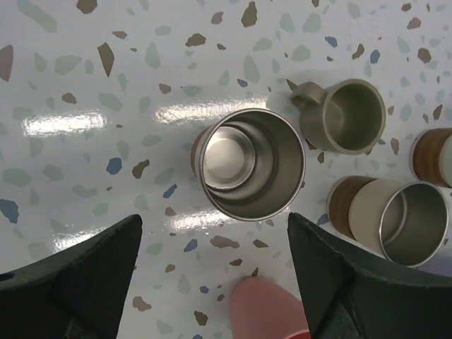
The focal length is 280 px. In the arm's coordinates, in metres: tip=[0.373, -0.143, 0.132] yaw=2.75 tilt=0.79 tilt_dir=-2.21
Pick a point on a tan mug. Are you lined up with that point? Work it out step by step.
Tan mug: at (399, 219)
Where the gripper would land if lowered vertically: (189, 186)
Gap right in the image ≈ 0.216 m
Gap up in the image ≈ -0.035 m
Image right, in the arm's axes = (cos(yaw), sin(yaw)) = (cos(2.75), sin(2.75)) = (-0.924, 0.382)
Image up, in the arm's axes = (-sin(yaw), cos(yaw)) = (-0.382, -0.924)
Move = gap right × image right + gap up × image up = 0.216 × (-0.924, 0.382) + (-0.035) × (-0.382, -0.924) = (-0.186, 0.115) m
Goal = tip + move = (0.373, -0.143) + (-0.186, 0.115) = (0.187, -0.028) m
Length of the move = √((-0.186)² + 0.115²) = 0.219 m
Lined up (within 0.02 m)? 0.219 ≥ 0.02, so no
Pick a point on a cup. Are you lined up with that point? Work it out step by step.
Cup: at (342, 119)
Where the gripper would land if lowered vertically: (189, 186)
Gap right in the image ≈ 0.157 m
Gap up in the image ≈ 0.068 m
Image right, in the arm's axes = (cos(yaw), sin(yaw)) = (cos(2.75), sin(2.75)) = (-0.924, 0.382)
Image up, in the arm's axes = (-sin(yaw), cos(yaw)) = (-0.382, -0.924)
Move = gap right × image right + gap up × image up = 0.157 × (-0.924, 0.382) + 0.068 × (-0.382, -0.924) = (-0.171, -0.003) m
Goal = tip + move = (0.373, -0.143) + (-0.171, -0.003) = (0.202, -0.146) m
Length of the move = √((-0.171)² + (-0.003)²) = 0.171 m
Lined up (within 0.02 m)? 0.171 ≥ 0.02, so no
